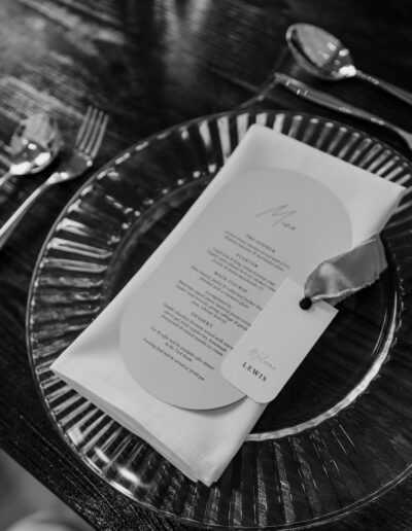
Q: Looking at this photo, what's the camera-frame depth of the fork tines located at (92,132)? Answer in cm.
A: ~71.7 cm
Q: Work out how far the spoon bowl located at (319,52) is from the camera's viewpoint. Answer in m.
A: ~0.715 m
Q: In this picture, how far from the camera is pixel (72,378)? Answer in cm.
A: ~56.4 cm
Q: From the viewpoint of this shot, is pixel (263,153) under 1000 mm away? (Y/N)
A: Y
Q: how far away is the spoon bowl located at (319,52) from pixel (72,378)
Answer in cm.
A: ~36.3 cm
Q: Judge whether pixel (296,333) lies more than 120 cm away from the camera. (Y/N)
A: N
